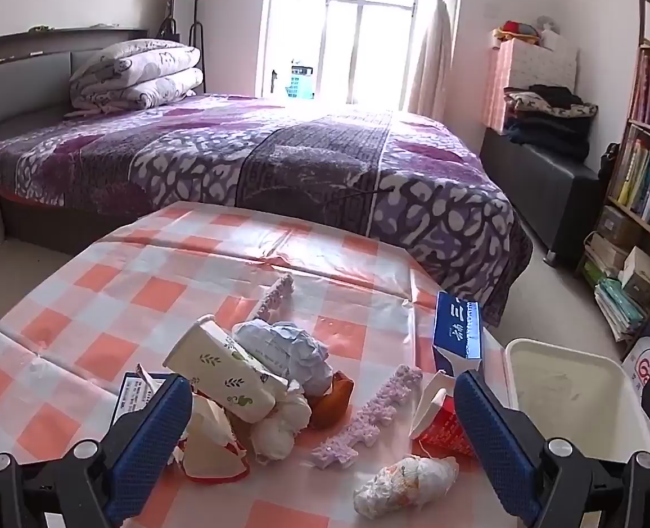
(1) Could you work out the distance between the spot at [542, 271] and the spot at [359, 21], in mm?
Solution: about 2164 mm
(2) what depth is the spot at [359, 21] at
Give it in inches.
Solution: about 83 in
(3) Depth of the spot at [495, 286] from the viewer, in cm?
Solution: about 59 cm
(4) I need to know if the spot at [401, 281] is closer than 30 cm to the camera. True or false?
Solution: false
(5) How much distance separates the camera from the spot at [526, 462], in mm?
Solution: about 64 mm
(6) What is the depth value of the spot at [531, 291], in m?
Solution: about 0.99 m
